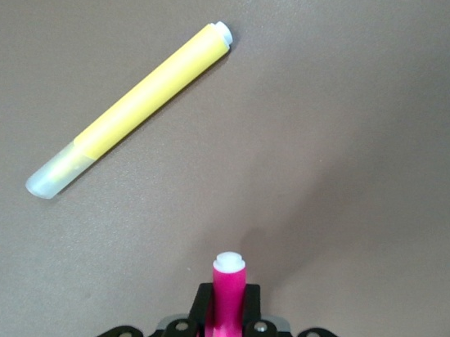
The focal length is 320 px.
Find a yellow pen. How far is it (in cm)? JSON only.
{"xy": [204, 49], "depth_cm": 15.6}
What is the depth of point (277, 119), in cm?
17.2
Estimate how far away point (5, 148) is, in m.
0.176
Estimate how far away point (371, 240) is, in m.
0.181
